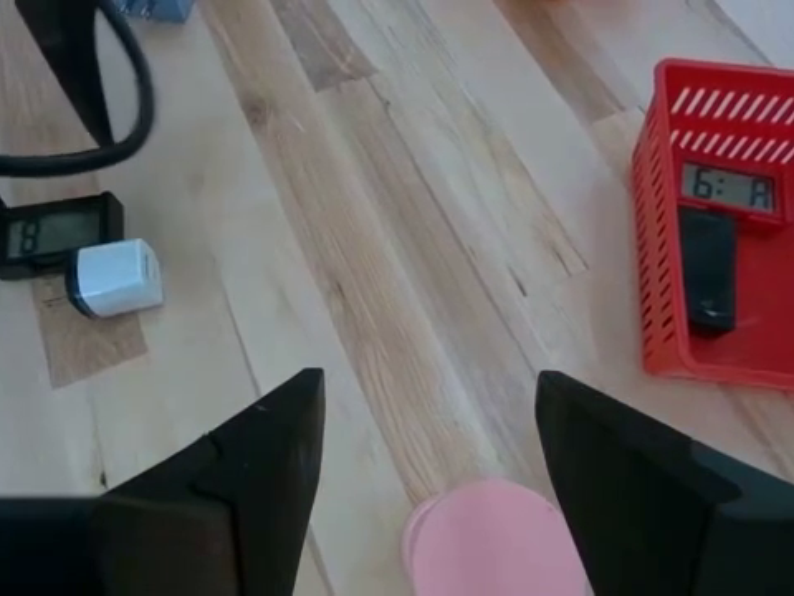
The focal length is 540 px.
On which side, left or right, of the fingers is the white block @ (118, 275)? Easy: left.
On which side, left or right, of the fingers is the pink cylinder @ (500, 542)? Easy: right.
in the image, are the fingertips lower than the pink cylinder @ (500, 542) Nope.
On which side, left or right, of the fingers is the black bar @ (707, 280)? Easy: right.
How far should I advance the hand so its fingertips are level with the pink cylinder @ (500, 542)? 1.2 cm more.
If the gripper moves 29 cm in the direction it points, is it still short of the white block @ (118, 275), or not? nope
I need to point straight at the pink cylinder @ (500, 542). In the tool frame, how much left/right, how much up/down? Move 2.0 cm to the right and 5.1 cm down.
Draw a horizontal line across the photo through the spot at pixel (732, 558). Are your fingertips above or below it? In the photo, the fingertips are above the spot at pixel (732, 558).
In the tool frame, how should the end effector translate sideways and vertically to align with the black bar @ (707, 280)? The alignment correction needed for the black bar @ (707, 280) in the tool frame is 14.3 cm to the right and 2.4 cm down.
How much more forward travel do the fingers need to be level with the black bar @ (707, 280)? 14.5 cm ahead.
